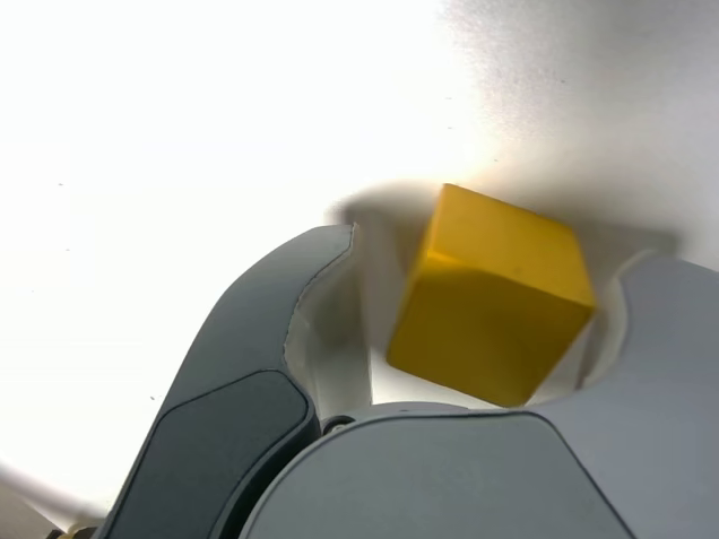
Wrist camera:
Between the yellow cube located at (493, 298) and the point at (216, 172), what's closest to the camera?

The yellow cube located at (493, 298).

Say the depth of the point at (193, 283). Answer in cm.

18.3 centimeters.

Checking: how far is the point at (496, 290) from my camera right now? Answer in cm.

10.1 centimeters.

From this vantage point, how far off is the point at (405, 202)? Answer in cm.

13.9 centimeters.

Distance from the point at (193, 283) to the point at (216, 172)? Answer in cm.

5.5 centimeters.

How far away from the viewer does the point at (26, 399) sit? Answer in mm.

280 millimeters.

